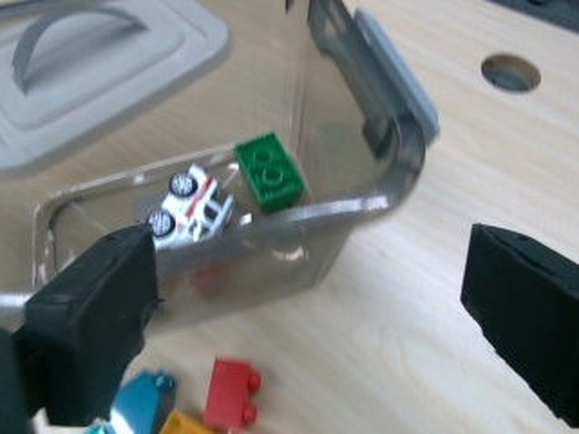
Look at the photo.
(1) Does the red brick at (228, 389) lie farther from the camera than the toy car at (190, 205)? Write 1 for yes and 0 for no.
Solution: 0
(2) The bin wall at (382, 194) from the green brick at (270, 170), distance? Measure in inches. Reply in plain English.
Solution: Taking depth into account, the bin wall at (382, 194) and the green brick at (270, 170) are 5.4 inches apart.
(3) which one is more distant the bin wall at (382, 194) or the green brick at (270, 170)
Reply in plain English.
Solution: For the bin wall at (382, 194) versus the green brick at (270, 170), the deeper object is the green brick.
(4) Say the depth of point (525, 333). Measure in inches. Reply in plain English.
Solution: Point (525, 333) has a depth from the camera of 3.1 inches.
